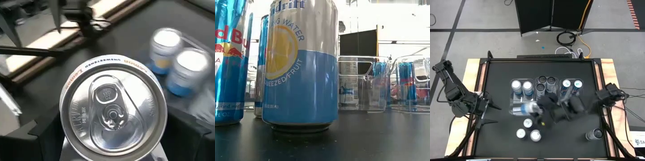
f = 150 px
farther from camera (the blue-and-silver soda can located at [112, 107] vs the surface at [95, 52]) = the surface at [95, 52]
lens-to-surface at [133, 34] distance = 568 millimetres
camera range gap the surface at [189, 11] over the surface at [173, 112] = 489 millimetres
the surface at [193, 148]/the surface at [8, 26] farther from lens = the surface at [8, 26]
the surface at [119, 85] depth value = 81 millimetres
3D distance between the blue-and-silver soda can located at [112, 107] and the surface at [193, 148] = 41 millimetres
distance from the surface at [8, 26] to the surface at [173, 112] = 278 millimetres
